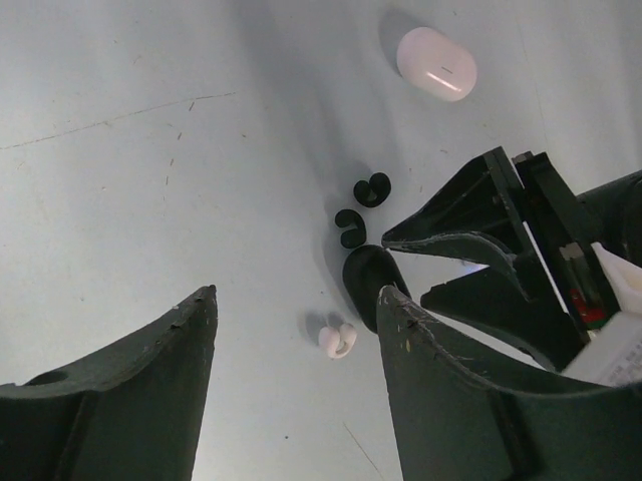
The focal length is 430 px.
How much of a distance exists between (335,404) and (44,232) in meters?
0.21

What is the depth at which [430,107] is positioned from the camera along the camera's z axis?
13.07 inches

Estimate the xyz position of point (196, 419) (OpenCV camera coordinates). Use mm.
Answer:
(-35, 50, 118)

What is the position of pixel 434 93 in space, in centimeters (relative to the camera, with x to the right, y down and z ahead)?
(8.2, -10.7, 31.8)

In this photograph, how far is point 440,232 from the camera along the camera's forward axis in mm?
240

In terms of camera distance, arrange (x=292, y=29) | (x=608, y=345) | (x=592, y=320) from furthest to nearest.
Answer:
(x=292, y=29) → (x=592, y=320) → (x=608, y=345)

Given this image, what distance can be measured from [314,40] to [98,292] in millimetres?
206

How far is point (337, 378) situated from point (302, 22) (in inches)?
9.51

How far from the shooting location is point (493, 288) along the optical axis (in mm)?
261

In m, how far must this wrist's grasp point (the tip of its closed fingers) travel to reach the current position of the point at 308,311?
0.14

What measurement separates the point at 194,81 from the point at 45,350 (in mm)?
170

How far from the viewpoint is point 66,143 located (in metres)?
0.22

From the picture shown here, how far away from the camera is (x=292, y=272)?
285 millimetres

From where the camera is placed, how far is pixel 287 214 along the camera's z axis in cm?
28.1

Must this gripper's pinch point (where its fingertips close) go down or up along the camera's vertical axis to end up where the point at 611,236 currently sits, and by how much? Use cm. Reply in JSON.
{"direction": "up", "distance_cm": 2.1}

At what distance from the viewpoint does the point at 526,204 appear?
0.20 m

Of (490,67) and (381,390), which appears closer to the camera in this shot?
(381,390)

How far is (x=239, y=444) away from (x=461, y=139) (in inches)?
10.92

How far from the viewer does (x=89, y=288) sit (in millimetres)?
229

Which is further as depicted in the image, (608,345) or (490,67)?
(490,67)

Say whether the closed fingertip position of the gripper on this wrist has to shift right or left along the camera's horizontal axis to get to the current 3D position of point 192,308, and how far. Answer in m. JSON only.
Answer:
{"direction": "left", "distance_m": 0.027}

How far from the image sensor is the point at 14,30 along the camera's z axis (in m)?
0.21

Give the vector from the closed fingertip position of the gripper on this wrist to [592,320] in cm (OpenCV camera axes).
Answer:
(11.3, 1.2, 2.1)

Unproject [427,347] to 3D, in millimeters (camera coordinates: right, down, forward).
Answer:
(22, 22, 92)

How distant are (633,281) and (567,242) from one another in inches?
1.43

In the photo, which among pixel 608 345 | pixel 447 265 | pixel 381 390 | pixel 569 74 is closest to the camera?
pixel 608 345

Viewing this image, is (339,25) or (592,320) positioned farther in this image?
(339,25)
